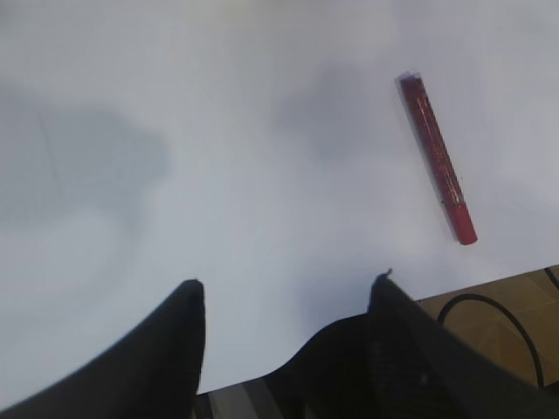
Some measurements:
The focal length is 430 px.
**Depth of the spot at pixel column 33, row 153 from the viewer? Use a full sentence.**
The depth of the spot at pixel column 33, row 153 is 25.2 cm.

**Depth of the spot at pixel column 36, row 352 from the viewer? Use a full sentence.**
The depth of the spot at pixel column 36, row 352 is 25.5 cm.

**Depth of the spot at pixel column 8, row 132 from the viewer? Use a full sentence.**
The depth of the spot at pixel column 8, row 132 is 24.9 cm.

